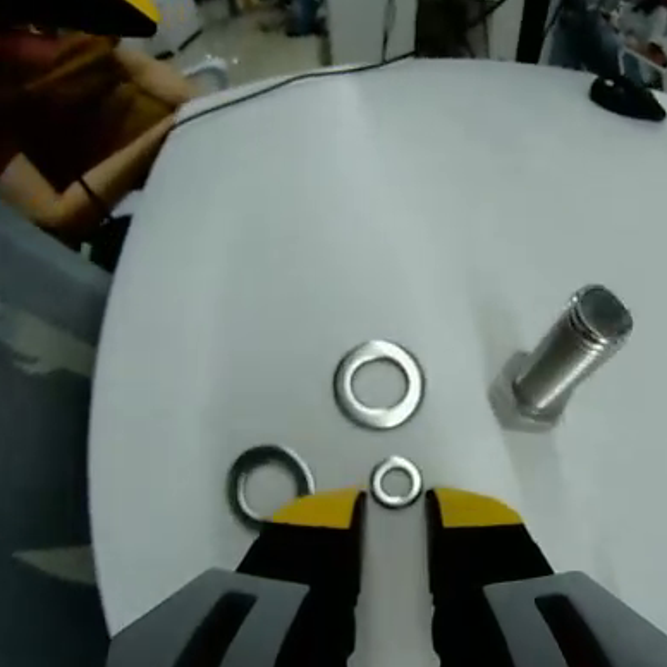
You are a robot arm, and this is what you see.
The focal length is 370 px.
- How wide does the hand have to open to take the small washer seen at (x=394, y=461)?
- 1.9 centimeters
